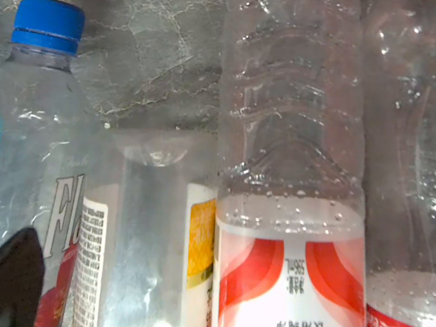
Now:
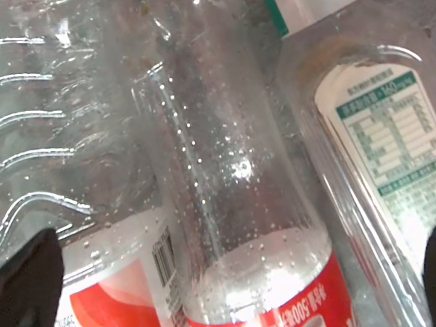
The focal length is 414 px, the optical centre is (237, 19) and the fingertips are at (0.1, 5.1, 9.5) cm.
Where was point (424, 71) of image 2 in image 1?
out of view
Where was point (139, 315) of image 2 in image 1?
[355, 288]
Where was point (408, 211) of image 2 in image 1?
out of view
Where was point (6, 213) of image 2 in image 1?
[261, 143]
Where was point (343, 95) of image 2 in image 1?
out of view
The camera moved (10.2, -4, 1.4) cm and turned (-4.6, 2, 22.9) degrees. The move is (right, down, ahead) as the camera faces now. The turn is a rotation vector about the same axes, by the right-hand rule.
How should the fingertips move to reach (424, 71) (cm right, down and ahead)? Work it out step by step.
Same point in image 1: out of view, so can't triangulate
Depth ≈ 14.6 cm
Right of the camera = (x - centre x) * depth / focal length = (424 - 237) * 14.6 / 414 = 6.6 cm
Down from the camera = (y - centre y) * depth / focal length = (71 - 19) * 14.6 / 414 = 1.8 cm
Offset = (right, down, depth) - fingertips = (6.6, 1.8, 14.6) - (0.1, 5.1, 9.5) = (6.5, -3.3, 5.1) cm
Between the fingers? no
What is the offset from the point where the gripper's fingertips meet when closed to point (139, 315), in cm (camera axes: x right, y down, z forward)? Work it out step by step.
Same point in image 1: (355, 288)
Lens distortion: small
With the camera's turn undone = (355, 288) rotated by (4.6, -2, -22.9) degrees = (419, 181)
Disparity in x = 419 - 139 = 280 px
Pixels from centre = 419 - 237 = 182 px
Depth = (focal length * move right - pixels from centre * move ahead) / disparity = (414 * 10.2 - 182 * 1.4) / 280 = (4222.8 - 254.8) / 280 = 3968 / 280 = 14.2 cm
Right of the camera ≈ -3.3 cm
Down from the camera ≈ 9.5 cm
Offset = (right, down, depth) - fingertips = (-3.3, 9.5, 14.2) - (0.1, 5.1, 9.5) = (-3.4, 4.4, 4.7) cm
Between the fingers? no
